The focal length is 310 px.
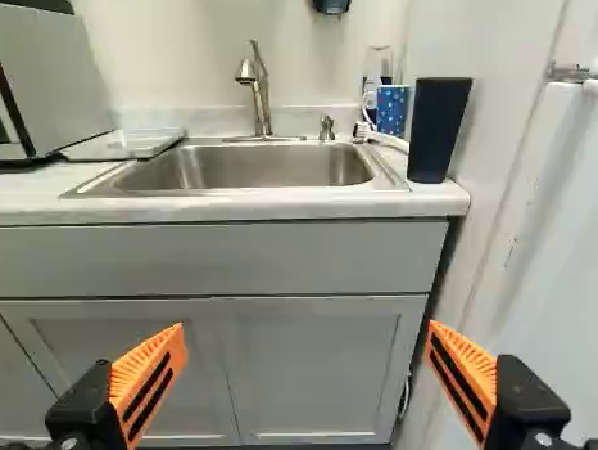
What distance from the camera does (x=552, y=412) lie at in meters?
0.10

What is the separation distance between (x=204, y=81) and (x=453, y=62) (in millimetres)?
712

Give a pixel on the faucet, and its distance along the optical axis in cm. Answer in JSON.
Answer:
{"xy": [262, 89], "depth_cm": 89.3}

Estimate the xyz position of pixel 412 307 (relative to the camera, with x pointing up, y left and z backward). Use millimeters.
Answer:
(-175, -238, -617)

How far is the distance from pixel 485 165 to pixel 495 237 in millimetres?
114

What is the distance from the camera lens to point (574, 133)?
336mm

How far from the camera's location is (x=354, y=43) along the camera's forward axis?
956mm

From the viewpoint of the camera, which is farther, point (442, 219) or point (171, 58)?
point (171, 58)

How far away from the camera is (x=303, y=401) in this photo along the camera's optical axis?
0.73 meters

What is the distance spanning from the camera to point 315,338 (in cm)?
65.7

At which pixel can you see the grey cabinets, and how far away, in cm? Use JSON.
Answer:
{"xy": [317, 370], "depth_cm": 69.0}

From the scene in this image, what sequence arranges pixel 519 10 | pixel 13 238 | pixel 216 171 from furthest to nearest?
pixel 216 171
pixel 13 238
pixel 519 10

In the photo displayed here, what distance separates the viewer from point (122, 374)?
0.411 ft

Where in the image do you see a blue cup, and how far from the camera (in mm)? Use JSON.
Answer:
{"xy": [393, 111], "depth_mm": 862}

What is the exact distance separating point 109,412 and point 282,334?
0.58 m

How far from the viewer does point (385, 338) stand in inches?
25.57

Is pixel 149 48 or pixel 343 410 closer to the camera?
pixel 343 410

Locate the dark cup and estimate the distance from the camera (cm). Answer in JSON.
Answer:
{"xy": [438, 130], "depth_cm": 53.5}

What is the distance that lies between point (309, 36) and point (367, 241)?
700 millimetres

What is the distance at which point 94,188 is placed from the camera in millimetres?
586

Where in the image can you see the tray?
(125, 143)

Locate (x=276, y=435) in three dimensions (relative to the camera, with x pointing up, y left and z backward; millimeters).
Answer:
(-579, 62, -775)
